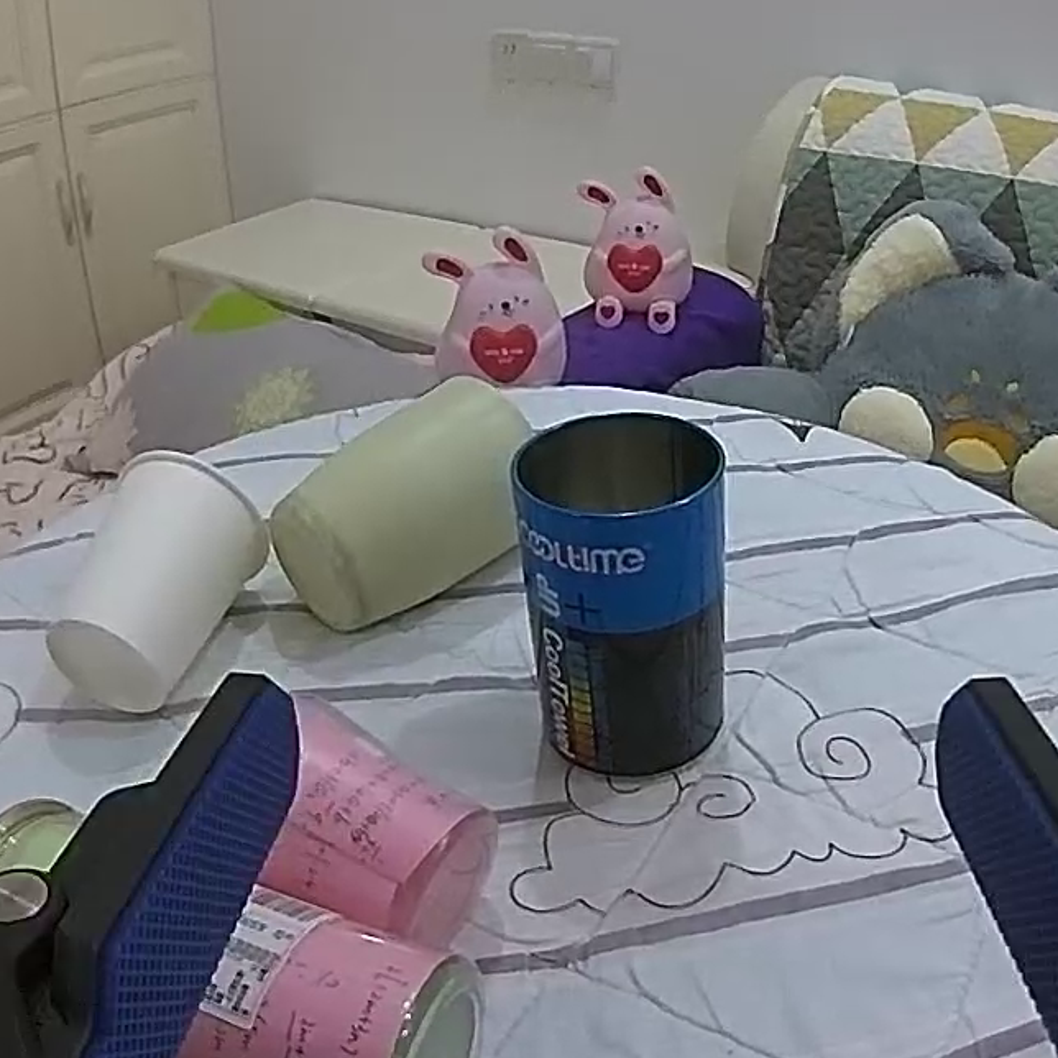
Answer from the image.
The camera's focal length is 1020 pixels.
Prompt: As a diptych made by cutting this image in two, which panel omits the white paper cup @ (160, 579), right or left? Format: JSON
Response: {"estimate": "right"}

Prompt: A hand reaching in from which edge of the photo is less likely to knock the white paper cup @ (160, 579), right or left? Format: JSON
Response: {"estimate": "right"}

